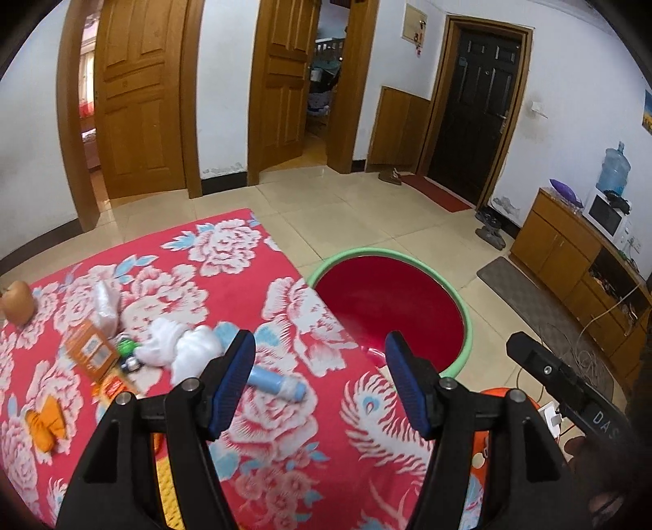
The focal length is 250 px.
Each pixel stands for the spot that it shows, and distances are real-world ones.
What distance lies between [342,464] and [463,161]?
278.6 cm

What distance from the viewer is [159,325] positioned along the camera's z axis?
0.20 meters

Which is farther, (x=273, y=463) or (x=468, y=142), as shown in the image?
(x=468, y=142)

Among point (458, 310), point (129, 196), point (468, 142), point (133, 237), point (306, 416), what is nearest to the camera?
point (306, 416)

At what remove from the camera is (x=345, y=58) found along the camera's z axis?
1579 millimetres

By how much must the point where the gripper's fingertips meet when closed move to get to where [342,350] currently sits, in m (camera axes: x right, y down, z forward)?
(0.020, 0.047, 0.114)

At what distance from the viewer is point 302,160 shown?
2.39 metres

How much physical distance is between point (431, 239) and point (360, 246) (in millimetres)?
534

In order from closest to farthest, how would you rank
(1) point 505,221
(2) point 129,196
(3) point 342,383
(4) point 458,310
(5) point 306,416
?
(5) point 306,416 < (3) point 342,383 < (4) point 458,310 < (2) point 129,196 < (1) point 505,221

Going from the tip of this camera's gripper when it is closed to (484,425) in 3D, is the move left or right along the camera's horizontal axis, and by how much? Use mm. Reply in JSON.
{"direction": "right", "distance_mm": 54}

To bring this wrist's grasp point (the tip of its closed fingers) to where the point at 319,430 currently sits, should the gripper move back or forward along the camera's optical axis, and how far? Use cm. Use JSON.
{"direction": "forward", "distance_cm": 5.0}

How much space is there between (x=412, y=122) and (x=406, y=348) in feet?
8.84

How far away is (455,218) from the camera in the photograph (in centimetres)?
183.7

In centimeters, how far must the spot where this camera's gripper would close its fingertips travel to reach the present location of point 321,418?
11.0

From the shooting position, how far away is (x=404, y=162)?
246.3cm

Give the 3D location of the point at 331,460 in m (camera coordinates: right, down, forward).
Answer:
(0.007, 0.155, 0.160)

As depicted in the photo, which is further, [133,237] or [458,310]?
[133,237]

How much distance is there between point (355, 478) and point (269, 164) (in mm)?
2312

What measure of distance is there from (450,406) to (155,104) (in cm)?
204.6

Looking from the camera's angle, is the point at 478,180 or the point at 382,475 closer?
the point at 382,475

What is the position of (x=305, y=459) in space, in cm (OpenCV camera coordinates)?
(-1.4, 15.2, 15.9)

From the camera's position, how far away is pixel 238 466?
0.14 meters

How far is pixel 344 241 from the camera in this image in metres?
1.38

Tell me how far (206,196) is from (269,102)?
946mm

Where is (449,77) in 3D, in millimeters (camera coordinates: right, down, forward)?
(1350, -2044, 1818)

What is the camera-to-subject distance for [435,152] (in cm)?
241.3

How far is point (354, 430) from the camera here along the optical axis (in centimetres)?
18.2
